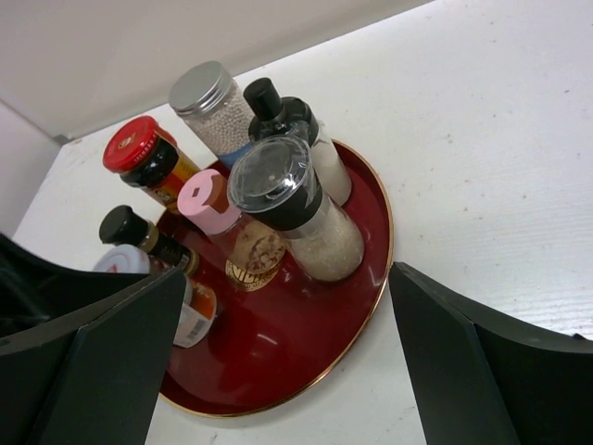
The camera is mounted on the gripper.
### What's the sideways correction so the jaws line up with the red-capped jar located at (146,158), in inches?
5.3 left

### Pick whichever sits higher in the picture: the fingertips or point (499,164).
point (499,164)

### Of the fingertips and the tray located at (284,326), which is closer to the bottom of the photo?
the tray located at (284,326)

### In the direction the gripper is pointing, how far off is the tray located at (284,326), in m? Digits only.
0.061

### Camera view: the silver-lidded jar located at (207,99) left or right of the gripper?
left

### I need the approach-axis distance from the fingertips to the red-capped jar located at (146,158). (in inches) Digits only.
7.3

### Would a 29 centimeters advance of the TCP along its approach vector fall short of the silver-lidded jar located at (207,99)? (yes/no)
no

